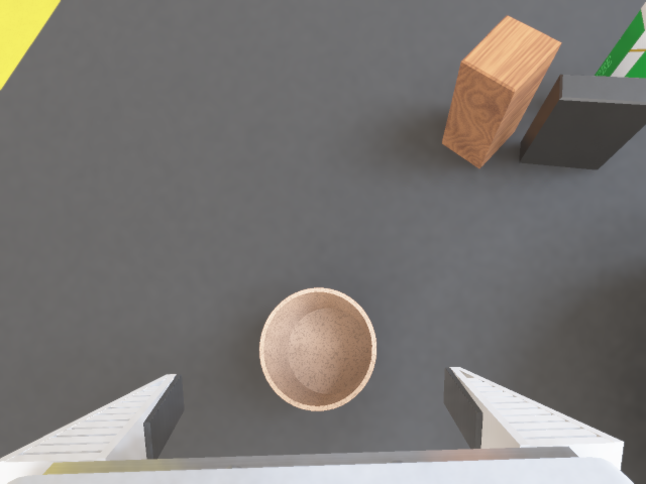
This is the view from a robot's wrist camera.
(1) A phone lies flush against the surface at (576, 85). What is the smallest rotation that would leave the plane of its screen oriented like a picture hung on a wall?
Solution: 90°
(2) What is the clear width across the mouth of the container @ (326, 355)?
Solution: 4.5 cm
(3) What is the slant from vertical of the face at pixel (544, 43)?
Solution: 90°
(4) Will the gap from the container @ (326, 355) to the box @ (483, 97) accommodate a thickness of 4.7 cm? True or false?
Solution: True
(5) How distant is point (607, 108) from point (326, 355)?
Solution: 16.1 cm
